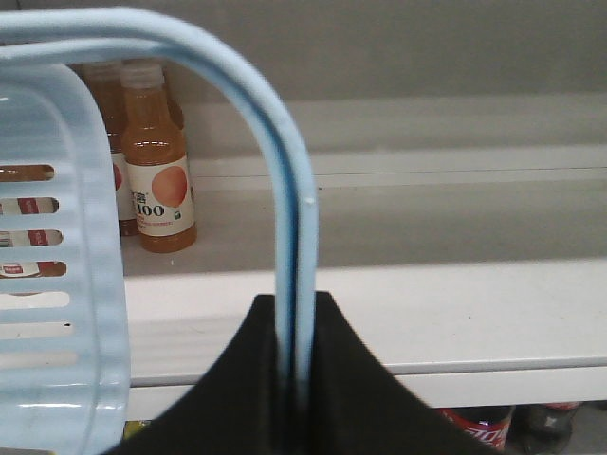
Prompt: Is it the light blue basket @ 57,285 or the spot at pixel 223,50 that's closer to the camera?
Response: The spot at pixel 223,50.

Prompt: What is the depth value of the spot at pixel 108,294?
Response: 0.218m.

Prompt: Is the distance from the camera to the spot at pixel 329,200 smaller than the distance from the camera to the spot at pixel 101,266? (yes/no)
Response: No.

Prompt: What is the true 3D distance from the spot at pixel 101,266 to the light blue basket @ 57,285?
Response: 0.024m.

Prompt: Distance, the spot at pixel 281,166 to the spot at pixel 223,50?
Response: 0.025m.

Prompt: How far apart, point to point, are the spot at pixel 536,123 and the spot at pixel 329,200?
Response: 0.319m.

